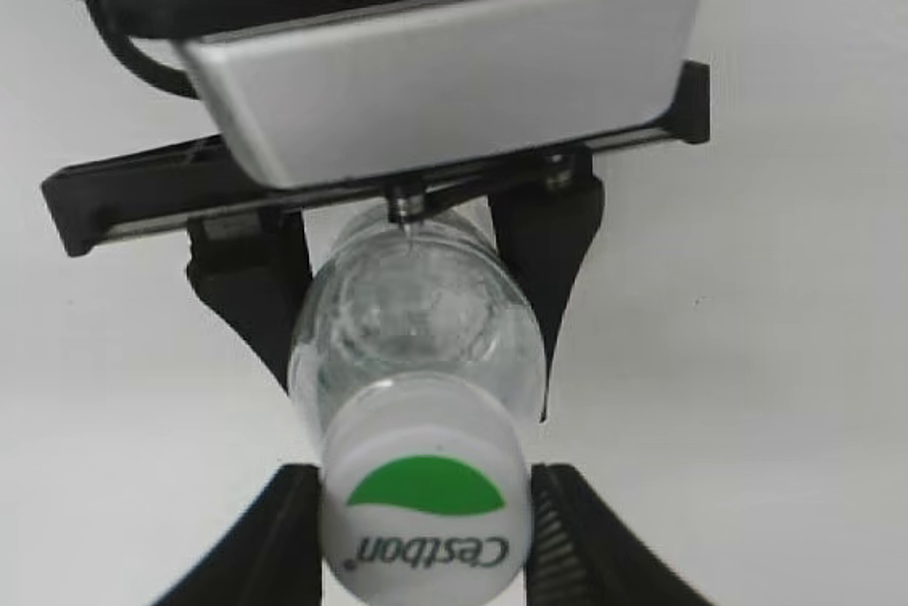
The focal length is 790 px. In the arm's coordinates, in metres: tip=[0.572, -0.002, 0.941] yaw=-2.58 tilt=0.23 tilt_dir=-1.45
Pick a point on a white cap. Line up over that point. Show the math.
White cap: pixel (424, 526)
Spot straight below the gripper: (427, 523)
Error right in the picture ≈ -0.002 m
Error up in the picture ≈ 0.005 m
Picture right, in the arm's axes = (cos(yaw), sin(yaw)) = (cos(-2.58), sin(-2.58)) = (-0.846, -0.533)
Picture up, in the arm's axes = (-sin(yaw), cos(yaw)) = (0.533, -0.846)
Move = error right × picture right + error up × picture up = -0.002 × (-0.846, -0.533) + 0.005 × (0.533, -0.846) = (0.004, -0.003) m
New position = tip + move = (0.572, -0.002) + (0.004, -0.003) = (0.576, -0.005) m
Length of the move = √(0.004² + (-0.003)²) = 0.005 m
Already lined up (within 0.02 m)? 0.005 < 0.02, so yes
